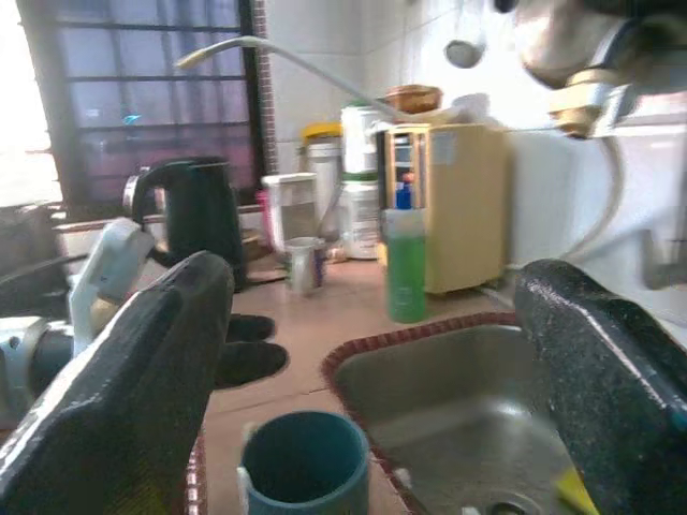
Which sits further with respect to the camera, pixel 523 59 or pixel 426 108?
pixel 426 108

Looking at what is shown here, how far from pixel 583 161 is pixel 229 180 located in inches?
23.47

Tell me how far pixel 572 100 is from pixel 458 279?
1.267 ft

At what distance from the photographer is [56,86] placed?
1.110m

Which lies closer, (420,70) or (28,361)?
(28,361)

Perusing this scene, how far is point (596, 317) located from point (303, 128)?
1199 mm

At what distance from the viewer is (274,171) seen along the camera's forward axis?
1213 mm

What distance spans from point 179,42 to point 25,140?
479 mm

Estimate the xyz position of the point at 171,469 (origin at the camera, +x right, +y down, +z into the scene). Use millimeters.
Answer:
(-28, 35, 69)

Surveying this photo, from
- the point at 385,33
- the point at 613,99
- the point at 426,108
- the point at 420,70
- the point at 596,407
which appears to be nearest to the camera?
the point at 596,407

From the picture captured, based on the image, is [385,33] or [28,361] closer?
[28,361]

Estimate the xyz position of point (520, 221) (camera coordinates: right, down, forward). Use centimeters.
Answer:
(30.5, -5.5, 74.7)

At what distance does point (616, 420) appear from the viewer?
0.216 ft

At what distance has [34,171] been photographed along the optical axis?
113.2 cm

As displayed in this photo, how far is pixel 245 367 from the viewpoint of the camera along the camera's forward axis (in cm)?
26.7

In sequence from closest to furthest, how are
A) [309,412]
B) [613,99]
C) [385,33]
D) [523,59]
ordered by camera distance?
[309,412] < [613,99] < [523,59] < [385,33]

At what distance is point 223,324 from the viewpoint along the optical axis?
0.093 m

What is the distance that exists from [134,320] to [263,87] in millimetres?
1202

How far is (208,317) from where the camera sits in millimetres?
83

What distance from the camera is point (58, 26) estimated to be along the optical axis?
1085 mm

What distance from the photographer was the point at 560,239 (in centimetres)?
66.9

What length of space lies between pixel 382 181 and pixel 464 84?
248 mm

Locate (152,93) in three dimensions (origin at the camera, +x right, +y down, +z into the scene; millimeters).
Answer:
(-535, -446, 1198)
